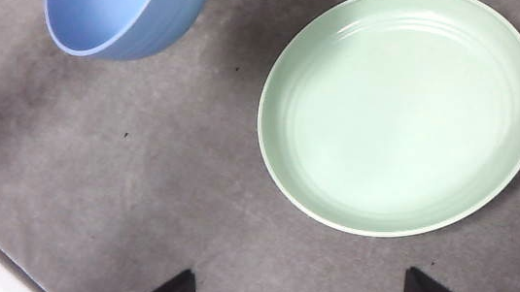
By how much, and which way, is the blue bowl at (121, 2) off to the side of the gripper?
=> left 13.6 centimeters
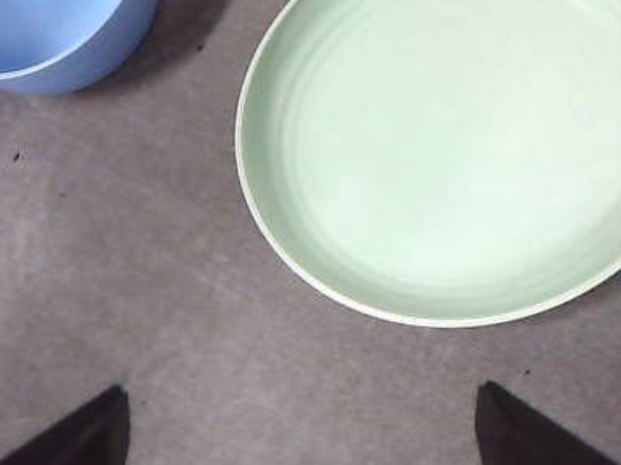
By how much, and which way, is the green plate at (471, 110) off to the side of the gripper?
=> right 8.0 centimeters
